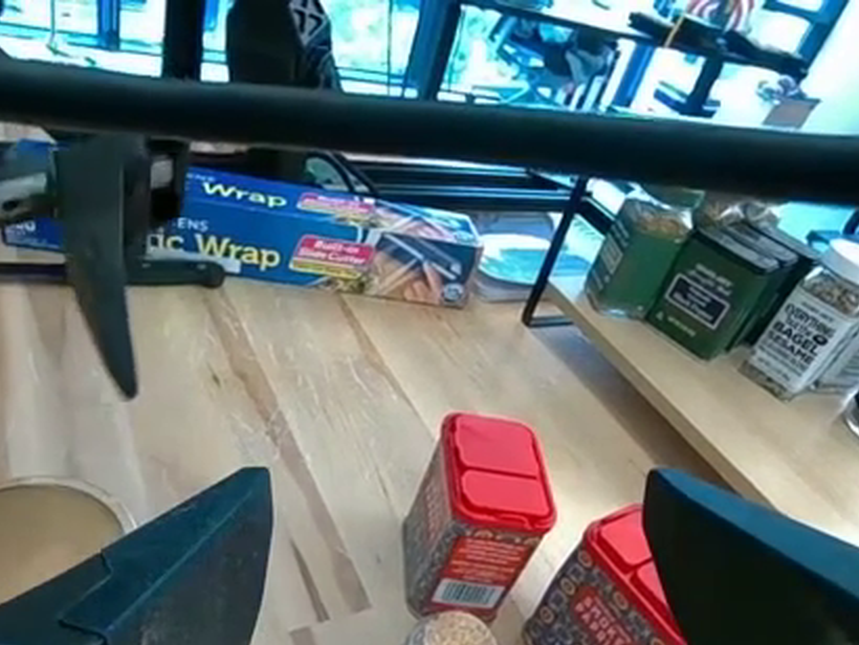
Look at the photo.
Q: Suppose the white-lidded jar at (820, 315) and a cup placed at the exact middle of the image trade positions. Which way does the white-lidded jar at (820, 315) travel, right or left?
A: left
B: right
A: A: left
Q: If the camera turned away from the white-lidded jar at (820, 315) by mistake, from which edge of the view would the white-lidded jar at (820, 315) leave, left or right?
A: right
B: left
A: A: right
